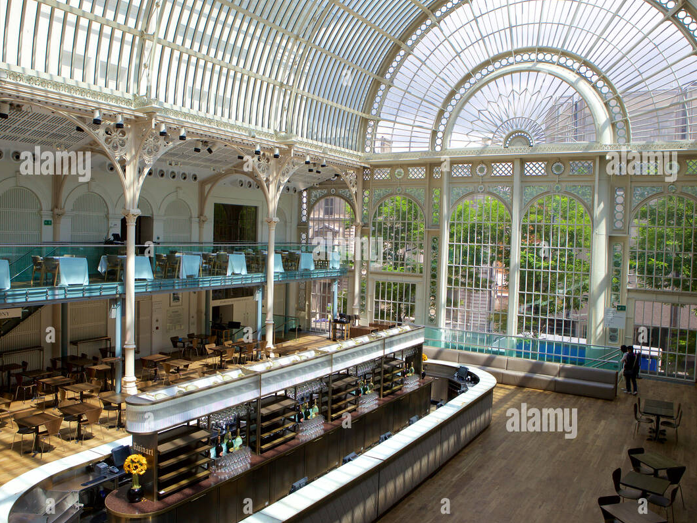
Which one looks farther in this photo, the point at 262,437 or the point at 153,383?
the point at 153,383

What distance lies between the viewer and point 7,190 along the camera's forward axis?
18.4 meters

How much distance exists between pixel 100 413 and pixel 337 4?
656 inches

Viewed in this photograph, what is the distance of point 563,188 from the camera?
24653 mm

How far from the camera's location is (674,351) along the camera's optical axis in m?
22.4

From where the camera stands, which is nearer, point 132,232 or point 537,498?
point 537,498

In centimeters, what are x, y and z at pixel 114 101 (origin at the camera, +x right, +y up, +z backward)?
(-658, 449, -1606)

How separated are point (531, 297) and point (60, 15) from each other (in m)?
20.2

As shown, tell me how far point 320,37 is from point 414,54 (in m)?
6.06

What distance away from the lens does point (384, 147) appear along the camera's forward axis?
29.3 meters

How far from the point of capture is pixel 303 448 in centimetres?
1141

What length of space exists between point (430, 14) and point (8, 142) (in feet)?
57.7

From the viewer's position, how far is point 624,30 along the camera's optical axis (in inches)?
921

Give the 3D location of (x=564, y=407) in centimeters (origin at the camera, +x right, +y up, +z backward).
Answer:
(685, -463, -1785)

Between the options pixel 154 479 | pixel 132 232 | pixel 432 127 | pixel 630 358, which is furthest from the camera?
pixel 432 127

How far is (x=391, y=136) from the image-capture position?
29.1 metres

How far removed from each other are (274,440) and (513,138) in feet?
64.2

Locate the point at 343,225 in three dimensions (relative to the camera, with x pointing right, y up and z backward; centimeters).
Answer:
(-29, 194, -3090)

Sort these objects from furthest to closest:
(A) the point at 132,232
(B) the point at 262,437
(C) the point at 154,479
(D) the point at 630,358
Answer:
1. (D) the point at 630,358
2. (A) the point at 132,232
3. (B) the point at 262,437
4. (C) the point at 154,479

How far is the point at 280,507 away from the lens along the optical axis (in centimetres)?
774

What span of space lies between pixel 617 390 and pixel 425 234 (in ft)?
38.0

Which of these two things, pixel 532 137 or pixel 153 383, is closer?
pixel 153 383

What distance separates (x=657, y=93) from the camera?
76.4ft
